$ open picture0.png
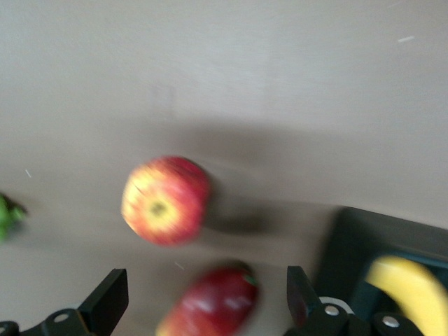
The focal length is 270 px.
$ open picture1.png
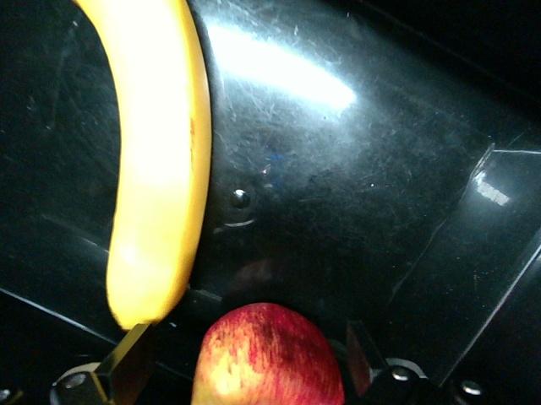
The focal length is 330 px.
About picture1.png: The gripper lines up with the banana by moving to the left.
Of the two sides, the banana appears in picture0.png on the right.
